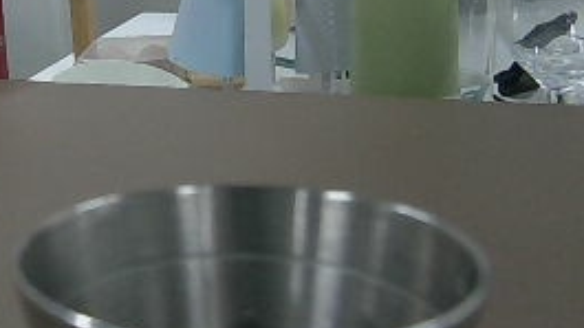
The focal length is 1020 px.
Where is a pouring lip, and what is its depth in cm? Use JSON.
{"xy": [459, 311], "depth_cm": 19.5}
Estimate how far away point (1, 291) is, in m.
0.401
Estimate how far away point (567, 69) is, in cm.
63.8
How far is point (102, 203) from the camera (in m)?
0.249
